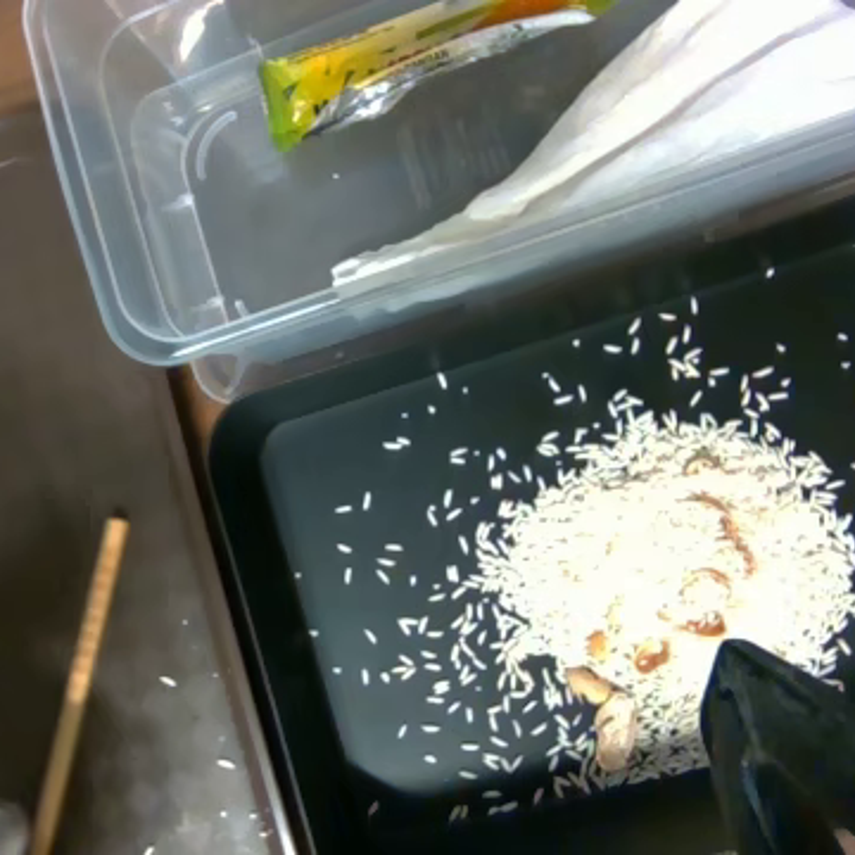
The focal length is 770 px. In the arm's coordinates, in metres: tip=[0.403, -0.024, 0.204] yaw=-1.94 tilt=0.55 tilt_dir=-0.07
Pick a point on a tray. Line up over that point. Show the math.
Tray: at (787, 295)
Going straight down, the gripper lands at: (411, 564)
Offset right in the picture ≈ 0.139 m
Offset up in the picture ≈ 0.100 m
Picture right, in the arm's axes = (cos(yaw), sin(yaw)) = (cos(-1.94), sin(-1.94)) = (-0.361, -0.933)
Picture up, in the arm's axes = (-sin(yaw), cos(yaw)) = (0.933, -0.361)
Move = offset right × picture right + offset up × picture up = 0.139 × (-0.361, -0.933) + 0.100 × (0.933, -0.361) = (0.043, -0.166) m
Target = tip + move = (0.403, -0.024) + (0.043, -0.166) = (0.446, -0.190) m
Length of the move = √(0.043² + (-0.166)²) = 0.171 m
Lined up to begin with (within 0.02 m)? 0.171 ≥ 0.02, so no
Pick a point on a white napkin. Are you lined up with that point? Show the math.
White napkin: at (739, 70)
Going straight down, the gripper lands at: (411, 564)
Offset right in the picture ≈ 0.121 m
Offset up in the picture ≈ 0.179 m
Picture right, in the arm's axes = (cos(yaw), sin(yaw)) = (cos(-1.94), sin(-1.94)) = (-0.361, -0.933)
Picture up, in the arm's axes = (-sin(yaw), cos(yaw)) = (0.933, -0.361)
Move = offset right × picture right + offset up × picture up = 0.121 × (-0.361, -0.933) + 0.179 × (0.933, -0.361) = (0.123, -0.178) m
Target = tip + move = (0.403, -0.024) + (0.123, -0.178) = (0.526, -0.202) m
Length of the move = √(0.123² + (-0.178)²) = 0.216 m
Lined up (within 0.02 m)? 0.216 ≥ 0.02, so no
